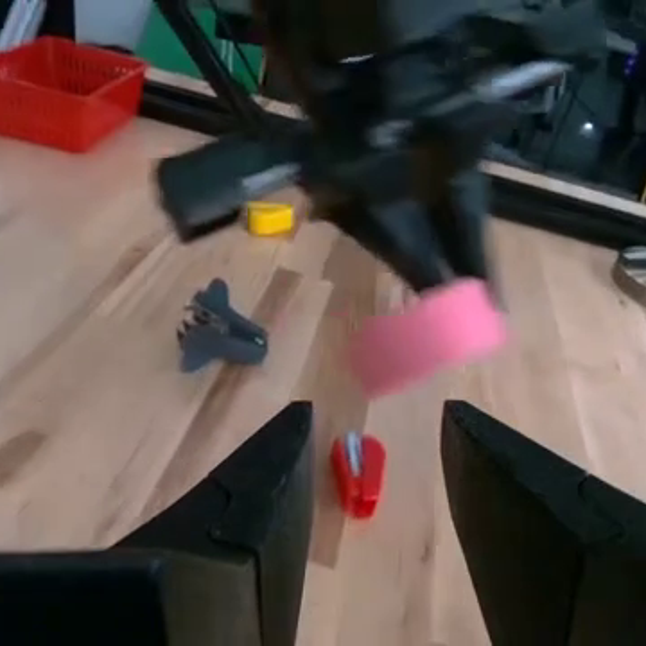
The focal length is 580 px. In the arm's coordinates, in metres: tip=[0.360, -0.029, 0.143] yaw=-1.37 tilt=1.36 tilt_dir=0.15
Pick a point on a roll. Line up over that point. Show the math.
Roll: at (429, 336)
Where the gripper would land: below the picture
Error right in the picture ≈ 0.028 m
Error up in the picture ≈ 0.075 m
Picture right, in the arm's axes = (cos(yaw), sin(yaw)) = (cos(-1.37), sin(-1.37)) = (0.199, -0.980)
Picture up, in the arm's axes = (-sin(yaw), cos(yaw)) = (0.980, 0.199)
Move = error right * picture right + error up * picture up = 0.028 * (0.199, -0.980) + 0.075 * (0.980, 0.199) = (0.079, -0.013) m
New position = tip + move = (0.360, -0.029) + (0.079, -0.013) = (0.439, -0.042) m
Distance to move = sqrt(0.079^2 + (-0.013)^2) = 0.080 m
Lined up already (within 0.02 m)? 0.080 >= 0.02, so no
